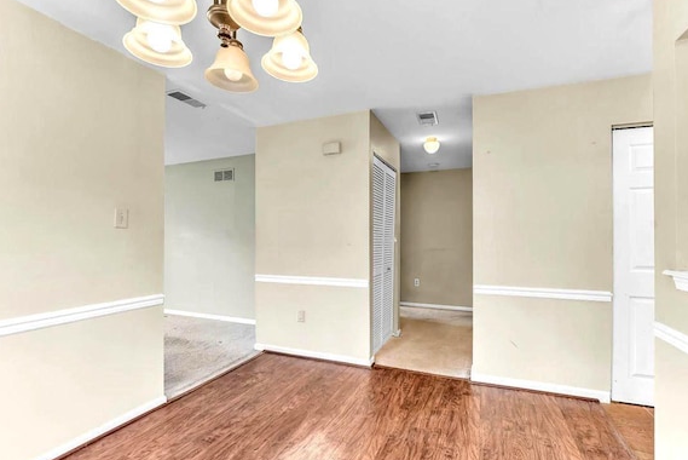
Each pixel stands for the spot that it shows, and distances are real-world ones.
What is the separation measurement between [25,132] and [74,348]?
120cm

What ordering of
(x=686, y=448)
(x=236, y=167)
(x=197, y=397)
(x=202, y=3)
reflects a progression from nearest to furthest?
(x=686, y=448) < (x=202, y=3) < (x=197, y=397) < (x=236, y=167)

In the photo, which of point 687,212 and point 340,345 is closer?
point 687,212

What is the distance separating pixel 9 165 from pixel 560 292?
355 centimetres

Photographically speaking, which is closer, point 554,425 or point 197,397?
point 554,425

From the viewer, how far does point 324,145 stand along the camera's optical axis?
3163mm

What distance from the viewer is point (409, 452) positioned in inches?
68.9

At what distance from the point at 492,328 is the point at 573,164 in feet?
4.79

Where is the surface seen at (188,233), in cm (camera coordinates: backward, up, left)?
(-508, -6, 247)

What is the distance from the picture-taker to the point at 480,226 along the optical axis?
2652 millimetres

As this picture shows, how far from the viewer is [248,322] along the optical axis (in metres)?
4.52

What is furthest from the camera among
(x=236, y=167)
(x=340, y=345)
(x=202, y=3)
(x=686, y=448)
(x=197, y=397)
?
(x=236, y=167)

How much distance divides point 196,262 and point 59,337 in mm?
3270

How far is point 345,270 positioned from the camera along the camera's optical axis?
3.09 m

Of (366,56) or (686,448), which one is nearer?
(686,448)

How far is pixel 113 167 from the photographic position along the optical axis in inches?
82.2

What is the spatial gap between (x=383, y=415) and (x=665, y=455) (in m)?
1.46

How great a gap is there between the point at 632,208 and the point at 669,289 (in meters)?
1.16

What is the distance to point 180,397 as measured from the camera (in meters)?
2.40

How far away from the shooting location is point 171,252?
518cm

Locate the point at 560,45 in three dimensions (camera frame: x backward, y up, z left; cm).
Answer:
(-198, 116, -138)

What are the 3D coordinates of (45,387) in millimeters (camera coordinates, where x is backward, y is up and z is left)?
(-1717, -850, 1597)

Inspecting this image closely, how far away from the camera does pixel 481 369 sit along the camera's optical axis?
2596 millimetres
